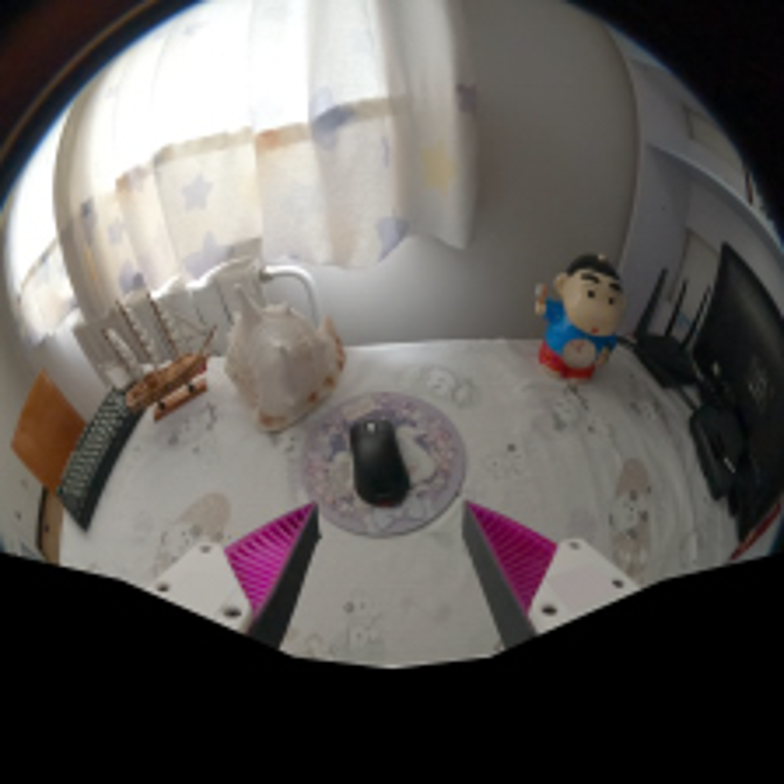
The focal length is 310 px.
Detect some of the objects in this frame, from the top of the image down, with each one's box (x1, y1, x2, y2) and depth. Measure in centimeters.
cartoon boy figurine: [536, 256, 626, 382], 37.2 cm
white ceramic teapot: [224, 287, 346, 430], 38.7 cm
wooden model sailboat: [105, 294, 217, 420], 42.0 cm
round purple placemat: [301, 392, 466, 539], 41.2 cm
black computer mouse: [350, 420, 410, 508], 36.1 cm

